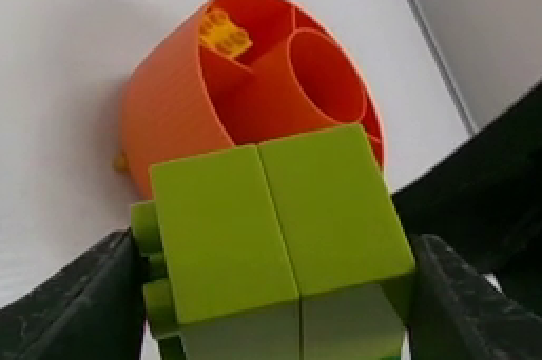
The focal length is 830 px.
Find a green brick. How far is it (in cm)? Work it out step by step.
Pixel: (349, 245)
Opposite edges: (289, 258), (403, 235)
Span in pixels = sqrt((403 - 289)^2 + (258 - 235)^2) = 116 px
Actual span ≈ 1.9 cm
Distance = focal length * actual span / span in pixels = 830 * 1.9 / 116 = 13.6 cm
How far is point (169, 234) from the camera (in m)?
0.134
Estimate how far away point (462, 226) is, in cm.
19.5
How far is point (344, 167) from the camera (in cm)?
14.3
